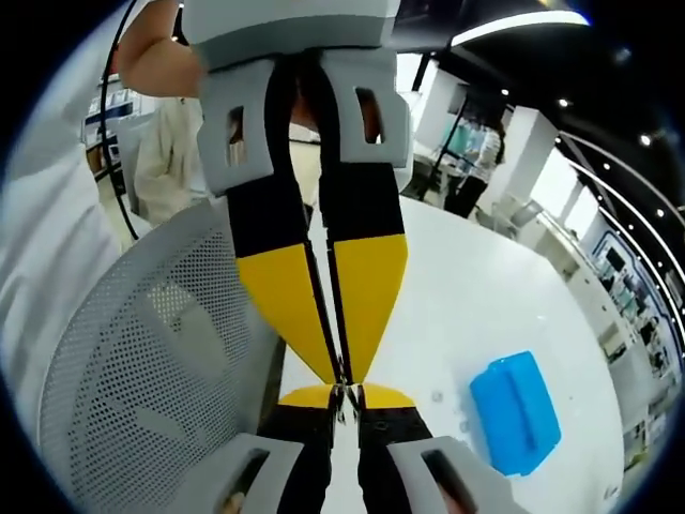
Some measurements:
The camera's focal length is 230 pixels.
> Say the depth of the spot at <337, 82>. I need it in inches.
I'd say 2.1 inches.
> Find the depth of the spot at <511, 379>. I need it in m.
Roughly 0.258 meters.
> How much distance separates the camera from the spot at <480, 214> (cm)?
About 195.9 centimeters from the camera.
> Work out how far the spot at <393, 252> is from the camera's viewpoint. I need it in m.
About 0.066 meters from the camera.
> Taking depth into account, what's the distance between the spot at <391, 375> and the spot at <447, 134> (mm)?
My estimate is 1733 millimeters.
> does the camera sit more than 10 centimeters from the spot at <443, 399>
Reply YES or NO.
YES
